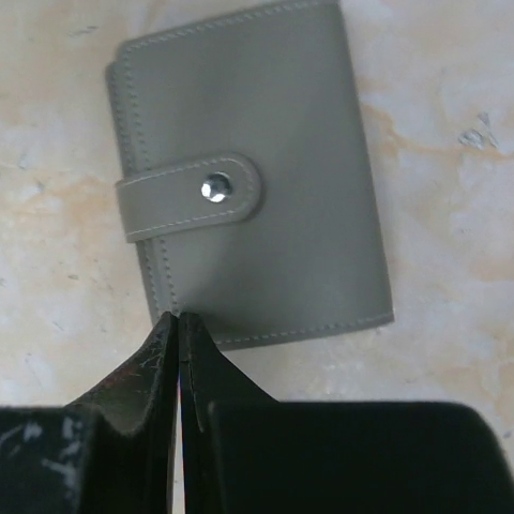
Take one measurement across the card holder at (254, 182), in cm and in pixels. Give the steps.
Real size ≈ 8.4 cm
Edges: (119, 202), (368, 157)
Apparent size = √((368 − 119)² + (202 − 157)²) = 253 px
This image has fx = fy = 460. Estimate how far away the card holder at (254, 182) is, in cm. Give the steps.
Distance from the camera = focal length × real size ÷ apparent size = 460 × 8.4 ÷ 253 = 15.3 cm
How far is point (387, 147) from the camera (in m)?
0.155
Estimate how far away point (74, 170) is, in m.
0.171
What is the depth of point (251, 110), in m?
0.153
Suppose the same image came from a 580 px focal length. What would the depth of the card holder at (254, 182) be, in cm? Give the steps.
Distance from the camera = focal length × real size ÷ apparent size = 580 × 8.4 ÷ 253 = 19.3 cm
